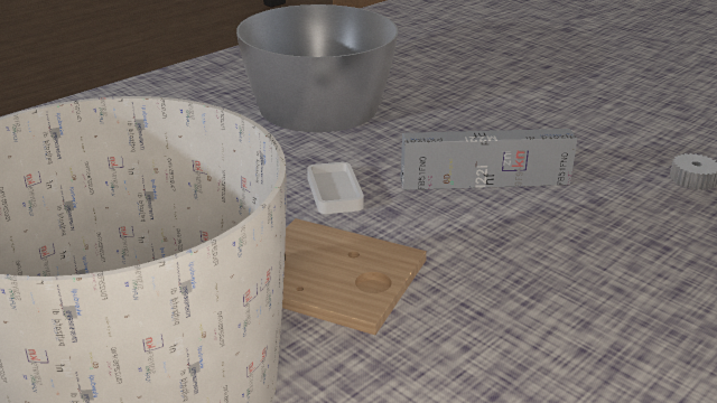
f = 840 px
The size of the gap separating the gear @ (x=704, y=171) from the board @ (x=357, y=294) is 272 mm.
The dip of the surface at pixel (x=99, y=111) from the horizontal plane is 88°.
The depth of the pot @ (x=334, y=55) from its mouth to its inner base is 84 mm.
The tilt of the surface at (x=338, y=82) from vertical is 11°.
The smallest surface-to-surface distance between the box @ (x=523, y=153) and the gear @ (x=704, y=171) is 98 mm.
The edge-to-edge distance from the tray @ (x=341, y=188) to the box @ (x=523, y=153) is 41 mm.
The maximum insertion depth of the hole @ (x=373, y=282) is 7 mm.
